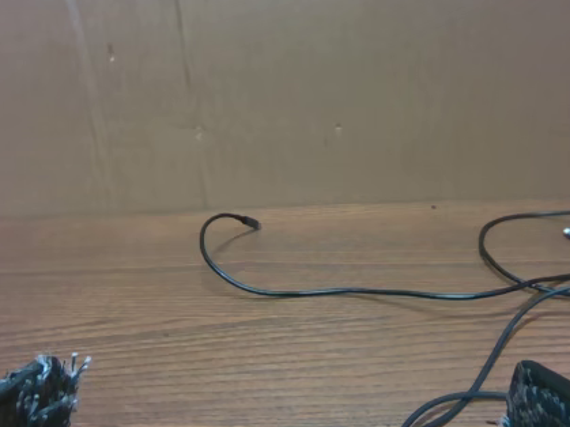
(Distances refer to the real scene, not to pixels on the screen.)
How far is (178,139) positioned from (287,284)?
0.28m

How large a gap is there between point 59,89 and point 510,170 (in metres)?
0.63

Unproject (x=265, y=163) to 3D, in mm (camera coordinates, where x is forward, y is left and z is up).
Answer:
(626, 26, 70)

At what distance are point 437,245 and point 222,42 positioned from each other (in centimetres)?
36.7

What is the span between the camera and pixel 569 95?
1.816 ft

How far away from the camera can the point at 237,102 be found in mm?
596

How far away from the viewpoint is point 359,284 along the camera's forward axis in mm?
451

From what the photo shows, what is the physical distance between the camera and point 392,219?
580 mm

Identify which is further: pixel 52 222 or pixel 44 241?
pixel 52 222

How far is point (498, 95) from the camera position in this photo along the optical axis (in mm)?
561

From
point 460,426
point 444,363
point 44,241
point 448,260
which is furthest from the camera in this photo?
point 44,241

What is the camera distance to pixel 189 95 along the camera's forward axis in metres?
0.60

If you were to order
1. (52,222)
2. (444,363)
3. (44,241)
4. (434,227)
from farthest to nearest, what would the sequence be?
(52,222) > (44,241) > (434,227) > (444,363)

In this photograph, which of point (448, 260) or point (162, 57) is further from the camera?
point (162, 57)

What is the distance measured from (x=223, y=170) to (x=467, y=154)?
1.110ft

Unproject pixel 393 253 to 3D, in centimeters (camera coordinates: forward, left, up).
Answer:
(50.2, -12.5, -4.6)

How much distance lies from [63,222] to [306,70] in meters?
0.42

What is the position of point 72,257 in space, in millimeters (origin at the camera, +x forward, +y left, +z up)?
(556, 265, -55)

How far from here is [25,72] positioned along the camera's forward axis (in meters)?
0.60

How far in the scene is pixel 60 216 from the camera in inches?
26.88

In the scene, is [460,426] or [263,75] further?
[263,75]

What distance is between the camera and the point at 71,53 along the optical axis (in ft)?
1.94

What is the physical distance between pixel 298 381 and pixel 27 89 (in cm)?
54.6
